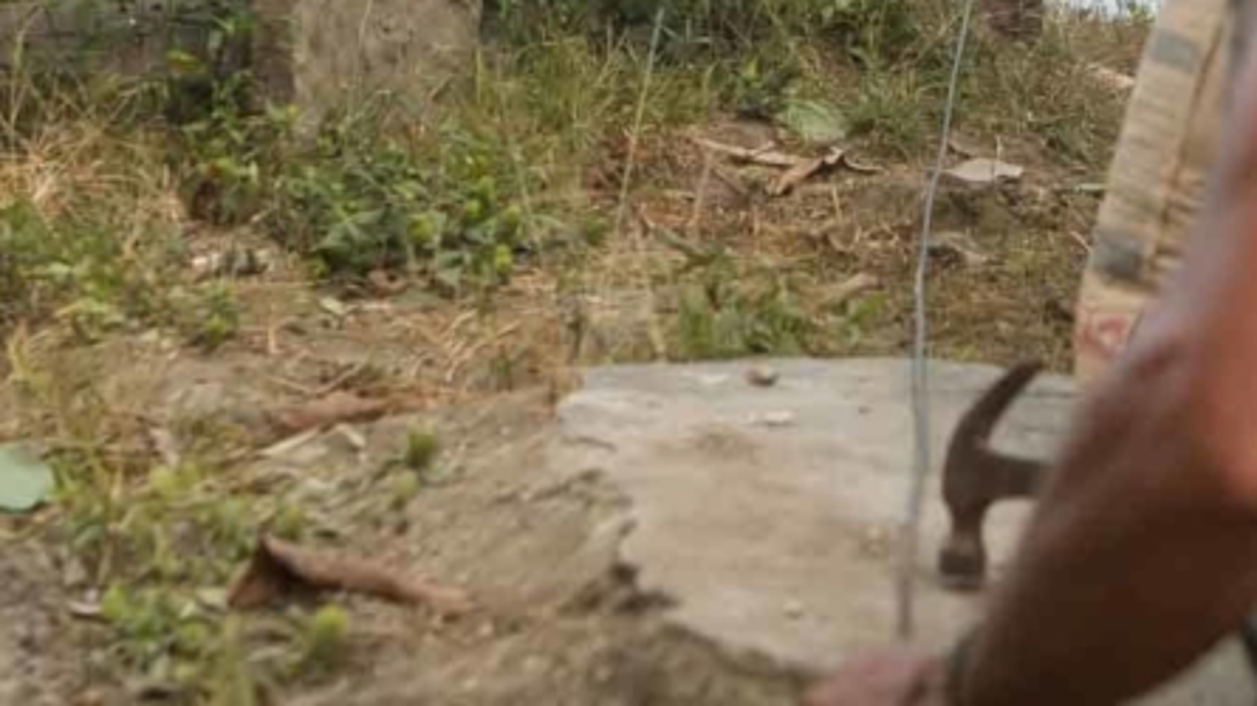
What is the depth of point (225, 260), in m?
3.744
